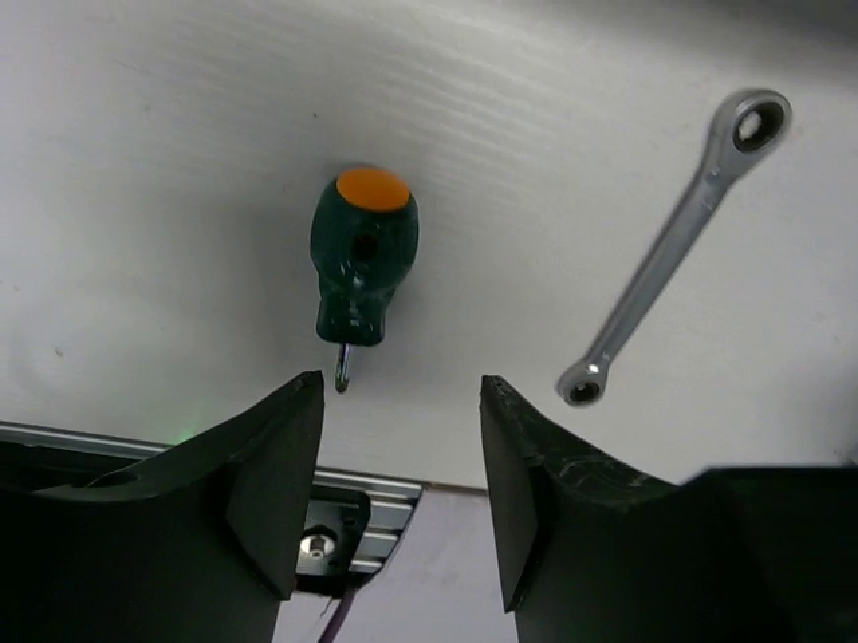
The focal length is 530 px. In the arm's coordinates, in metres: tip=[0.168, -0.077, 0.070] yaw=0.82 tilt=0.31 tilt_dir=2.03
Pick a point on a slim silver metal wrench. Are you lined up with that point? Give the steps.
Slim silver metal wrench: at (752, 121)
Where the gripper would land: (391, 311)
Offset right in the image ≈ 0.123 m
Offset up in the image ≈ 0.056 m
Image right, in the arm's axes = (cos(yaw), sin(yaw)) = (cos(0.82), sin(0.82)) = (0.682, 0.731)
Image up, in the arm's axes = (-sin(yaw), cos(yaw)) = (-0.731, 0.682)
Move = offset right × image right + offset up × image up = 0.123 × (0.682, 0.731) + 0.056 × (-0.731, 0.682) = (0.043, 0.128) m
Goal = tip + move = (0.168, -0.077) + (0.043, 0.128) = (0.211, 0.051) m
Distance to move = √(0.043² + 0.128²) = 0.135 m
Lined up (within 0.02 m)? 0.135 ≥ 0.02, so no
